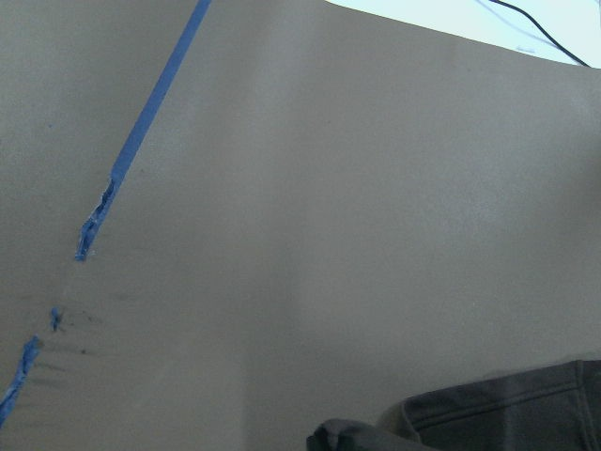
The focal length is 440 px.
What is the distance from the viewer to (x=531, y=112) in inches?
13.06

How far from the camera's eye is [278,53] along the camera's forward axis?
0.333 metres

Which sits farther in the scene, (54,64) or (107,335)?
(54,64)

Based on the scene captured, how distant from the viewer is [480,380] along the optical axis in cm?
24.9

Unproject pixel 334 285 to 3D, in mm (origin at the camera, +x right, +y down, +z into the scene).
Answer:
(20, 35, 264)

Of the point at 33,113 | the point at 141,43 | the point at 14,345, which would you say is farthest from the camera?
the point at 141,43

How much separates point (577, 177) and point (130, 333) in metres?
0.316

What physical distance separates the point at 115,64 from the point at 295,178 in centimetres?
15.8

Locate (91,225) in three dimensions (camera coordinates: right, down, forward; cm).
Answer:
(-12.7, -0.2, 26.5)

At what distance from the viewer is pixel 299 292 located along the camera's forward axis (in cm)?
26.0

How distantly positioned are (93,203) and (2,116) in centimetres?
9.5

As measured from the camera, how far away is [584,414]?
0.246m

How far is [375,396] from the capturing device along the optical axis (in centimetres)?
24.1

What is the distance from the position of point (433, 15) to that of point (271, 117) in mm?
316

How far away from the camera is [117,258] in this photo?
0.259 meters

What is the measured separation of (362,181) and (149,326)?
16.1cm

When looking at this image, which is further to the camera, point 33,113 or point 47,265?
point 33,113

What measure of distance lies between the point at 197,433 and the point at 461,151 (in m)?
0.248

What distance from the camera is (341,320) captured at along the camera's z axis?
0.839 feet

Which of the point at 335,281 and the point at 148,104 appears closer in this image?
the point at 335,281

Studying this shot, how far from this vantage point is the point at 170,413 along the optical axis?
22.8 centimetres

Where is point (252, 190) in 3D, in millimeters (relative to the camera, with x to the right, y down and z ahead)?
(-32, -25, 285)

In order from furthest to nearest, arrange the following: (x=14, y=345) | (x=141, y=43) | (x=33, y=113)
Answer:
(x=141, y=43)
(x=33, y=113)
(x=14, y=345)
